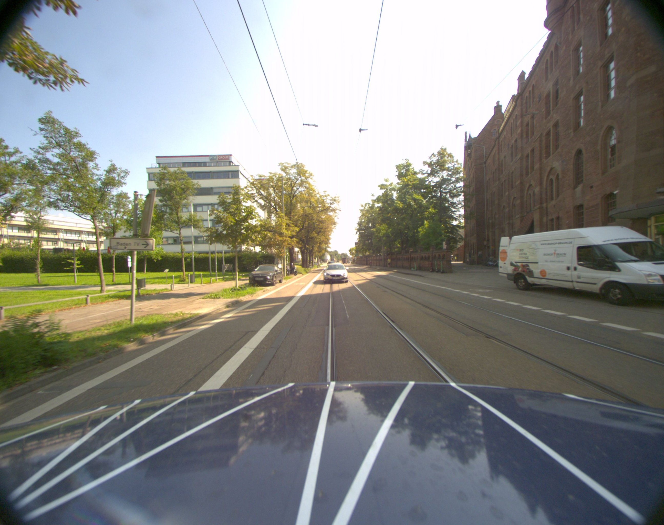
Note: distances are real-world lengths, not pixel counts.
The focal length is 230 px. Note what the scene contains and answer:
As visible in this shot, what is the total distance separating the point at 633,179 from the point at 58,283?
3880 cm

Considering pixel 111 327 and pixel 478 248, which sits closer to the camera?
pixel 111 327

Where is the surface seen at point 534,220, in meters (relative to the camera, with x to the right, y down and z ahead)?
(19.88, -4.37, 23.03)

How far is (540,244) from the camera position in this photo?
9715 mm

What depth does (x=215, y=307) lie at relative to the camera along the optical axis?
9.09 meters

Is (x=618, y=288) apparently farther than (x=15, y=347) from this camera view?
Yes

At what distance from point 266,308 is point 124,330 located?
13.3 feet

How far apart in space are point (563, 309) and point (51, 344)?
12363 mm

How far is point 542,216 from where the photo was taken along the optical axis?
21.6 m

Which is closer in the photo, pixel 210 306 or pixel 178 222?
pixel 210 306

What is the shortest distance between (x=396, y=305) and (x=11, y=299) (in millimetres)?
18415

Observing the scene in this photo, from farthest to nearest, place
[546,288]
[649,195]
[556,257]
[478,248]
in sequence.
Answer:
[478,248]
[649,195]
[546,288]
[556,257]

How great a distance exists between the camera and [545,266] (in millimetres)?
9402

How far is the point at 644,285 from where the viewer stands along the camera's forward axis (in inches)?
250

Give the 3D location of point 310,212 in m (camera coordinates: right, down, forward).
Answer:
(-2.77, -6.35, 28.21)

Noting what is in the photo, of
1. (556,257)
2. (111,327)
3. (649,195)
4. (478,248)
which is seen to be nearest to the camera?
(111,327)

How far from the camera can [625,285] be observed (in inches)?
264

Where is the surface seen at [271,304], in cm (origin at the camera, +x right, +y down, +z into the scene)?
(-257, 163, 970)

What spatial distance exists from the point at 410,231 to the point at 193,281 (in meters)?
28.4

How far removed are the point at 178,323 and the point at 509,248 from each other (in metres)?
14.5

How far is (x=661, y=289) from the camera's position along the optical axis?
620 cm

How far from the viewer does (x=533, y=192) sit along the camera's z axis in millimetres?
24152

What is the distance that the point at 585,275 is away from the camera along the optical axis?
25.7 ft
